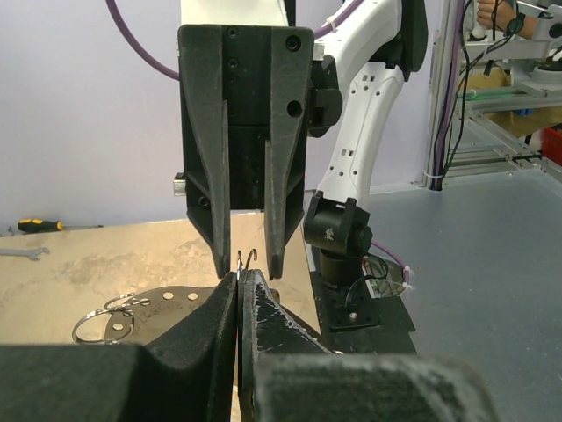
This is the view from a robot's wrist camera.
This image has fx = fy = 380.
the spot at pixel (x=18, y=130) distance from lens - 29 inches
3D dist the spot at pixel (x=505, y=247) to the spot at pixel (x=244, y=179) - 23 inches
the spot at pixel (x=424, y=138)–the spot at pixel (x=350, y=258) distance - 16 inches
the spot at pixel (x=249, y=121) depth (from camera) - 8 inches
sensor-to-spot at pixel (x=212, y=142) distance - 7 inches
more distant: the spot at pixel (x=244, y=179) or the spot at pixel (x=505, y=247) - the spot at pixel (x=505, y=247)
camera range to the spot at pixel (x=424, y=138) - 31 inches
